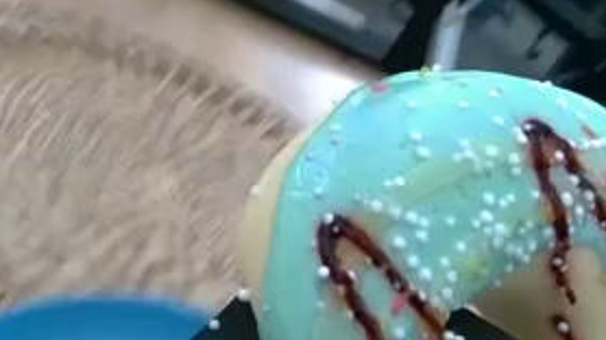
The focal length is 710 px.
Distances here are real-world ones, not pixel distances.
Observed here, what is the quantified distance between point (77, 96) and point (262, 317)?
1.237 feet

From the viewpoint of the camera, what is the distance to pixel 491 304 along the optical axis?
96 mm

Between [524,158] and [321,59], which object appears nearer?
[524,158]

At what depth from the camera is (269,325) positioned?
86 millimetres

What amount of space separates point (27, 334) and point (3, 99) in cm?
19.4

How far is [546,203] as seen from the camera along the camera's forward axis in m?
0.098

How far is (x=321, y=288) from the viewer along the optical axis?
0.085m

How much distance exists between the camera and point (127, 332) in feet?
0.888

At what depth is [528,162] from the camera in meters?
0.098

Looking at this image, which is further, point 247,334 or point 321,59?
point 321,59

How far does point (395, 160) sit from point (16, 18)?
1.453 feet

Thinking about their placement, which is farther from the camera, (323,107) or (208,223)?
(323,107)

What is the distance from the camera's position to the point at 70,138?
0.395 metres

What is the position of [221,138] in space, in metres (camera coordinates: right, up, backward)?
(-0.057, 0.021, -0.484)

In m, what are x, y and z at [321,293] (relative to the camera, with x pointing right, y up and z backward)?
(0.002, -0.015, -0.084)

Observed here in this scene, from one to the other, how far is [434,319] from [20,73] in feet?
1.283

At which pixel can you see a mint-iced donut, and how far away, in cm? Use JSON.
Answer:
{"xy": [478, 286], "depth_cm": 9.2}

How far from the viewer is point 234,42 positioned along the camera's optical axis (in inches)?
25.89
